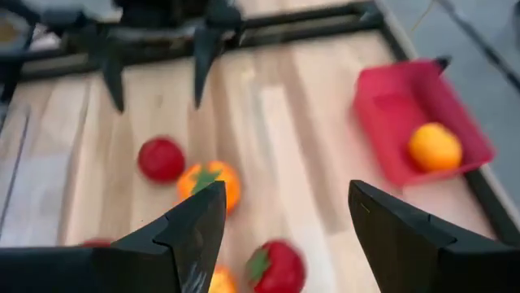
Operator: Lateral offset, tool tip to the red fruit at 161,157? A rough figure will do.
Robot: Left: 6 inches.
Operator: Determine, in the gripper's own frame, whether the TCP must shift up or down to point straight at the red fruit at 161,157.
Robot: Down.
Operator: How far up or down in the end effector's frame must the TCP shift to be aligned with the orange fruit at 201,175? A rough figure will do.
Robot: Down: 4 inches.
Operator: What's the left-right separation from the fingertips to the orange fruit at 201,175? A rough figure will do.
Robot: Left: 4 inches.
